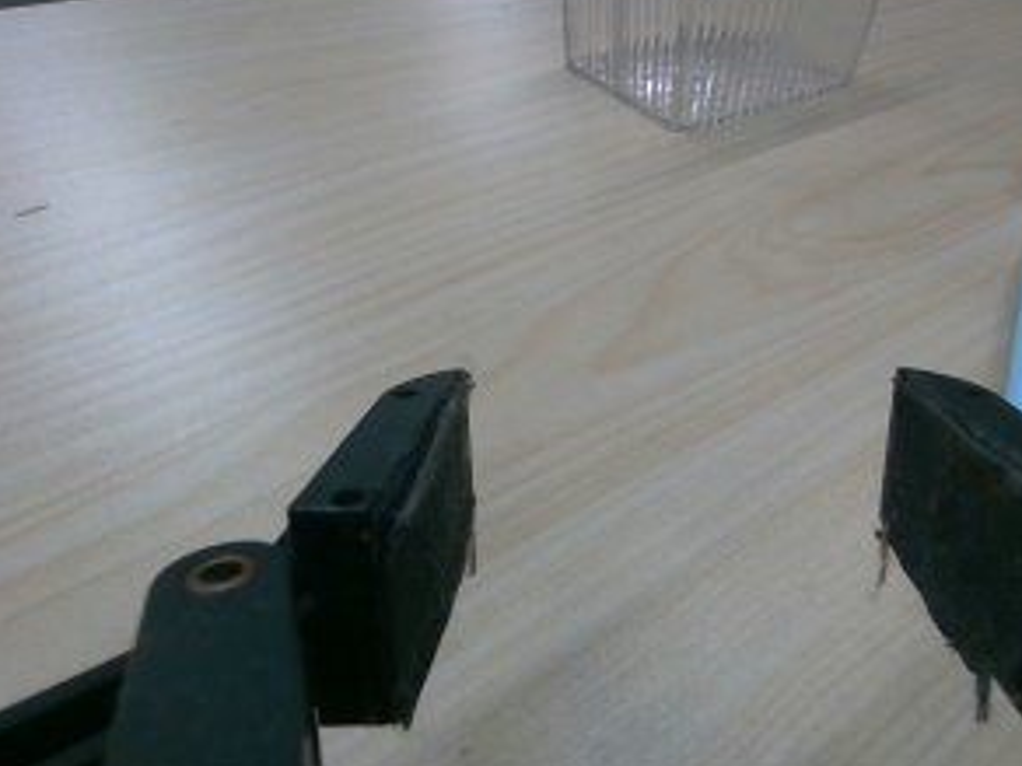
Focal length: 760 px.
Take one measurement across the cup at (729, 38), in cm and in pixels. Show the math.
Real size ≈ 11.9 cm
Edges: (565, 38), (862, 38)
Size in the image = 862 − 565 = 297 px
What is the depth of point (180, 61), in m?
0.306
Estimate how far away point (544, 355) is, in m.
0.183
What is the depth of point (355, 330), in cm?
18.5
